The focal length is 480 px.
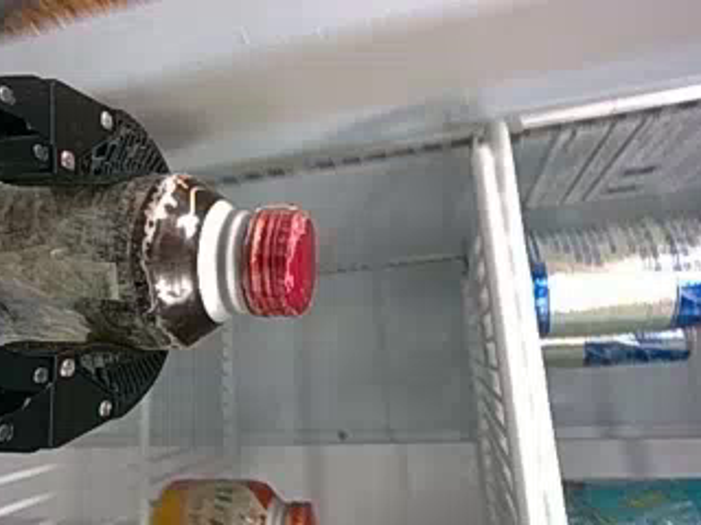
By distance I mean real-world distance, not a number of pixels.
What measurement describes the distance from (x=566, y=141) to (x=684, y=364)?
0.35 m

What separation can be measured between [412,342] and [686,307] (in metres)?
0.34

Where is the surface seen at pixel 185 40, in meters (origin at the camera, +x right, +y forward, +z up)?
(-0.066, 0.183, 0.088)

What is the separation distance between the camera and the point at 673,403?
0.48m

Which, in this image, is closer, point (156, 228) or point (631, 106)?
point (156, 228)

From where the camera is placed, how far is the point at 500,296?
178 millimetres

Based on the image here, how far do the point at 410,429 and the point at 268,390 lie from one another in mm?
168

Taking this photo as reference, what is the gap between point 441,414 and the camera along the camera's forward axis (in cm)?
51.3

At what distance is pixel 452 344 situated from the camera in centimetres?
52.2

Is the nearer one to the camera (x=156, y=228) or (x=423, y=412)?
(x=156, y=228)

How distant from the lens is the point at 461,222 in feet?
1.26

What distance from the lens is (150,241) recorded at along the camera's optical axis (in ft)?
0.42

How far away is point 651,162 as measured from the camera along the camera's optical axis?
29.6 cm

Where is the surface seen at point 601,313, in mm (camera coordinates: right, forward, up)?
(106, 208, -22)

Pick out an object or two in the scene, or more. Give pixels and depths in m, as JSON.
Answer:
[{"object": "dark red-capped bottle", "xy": [71, 263], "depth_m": 0.133}]

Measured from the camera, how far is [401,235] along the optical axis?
41.3cm

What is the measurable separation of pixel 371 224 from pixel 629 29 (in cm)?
22.3

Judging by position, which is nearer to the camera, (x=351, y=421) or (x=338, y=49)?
(x=338, y=49)
